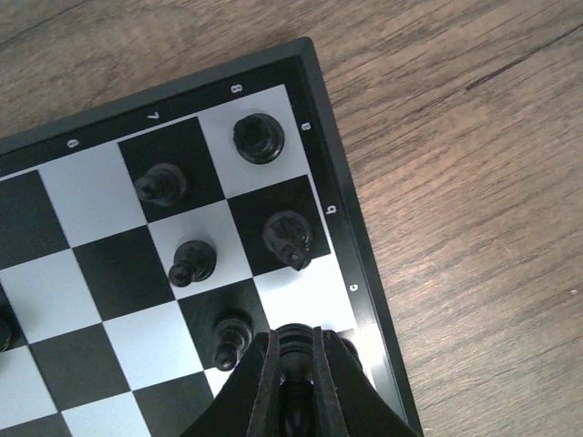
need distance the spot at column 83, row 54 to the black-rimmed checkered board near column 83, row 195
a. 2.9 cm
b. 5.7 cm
b.
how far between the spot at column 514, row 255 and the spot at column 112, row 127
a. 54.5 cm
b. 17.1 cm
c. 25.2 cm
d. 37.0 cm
b.
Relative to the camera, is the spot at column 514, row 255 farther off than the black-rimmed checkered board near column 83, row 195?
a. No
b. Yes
b.
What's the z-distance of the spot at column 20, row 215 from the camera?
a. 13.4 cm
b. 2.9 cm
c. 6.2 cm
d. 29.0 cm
a.
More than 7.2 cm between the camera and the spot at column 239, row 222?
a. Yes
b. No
a.
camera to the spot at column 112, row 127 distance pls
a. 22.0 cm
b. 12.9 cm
b.
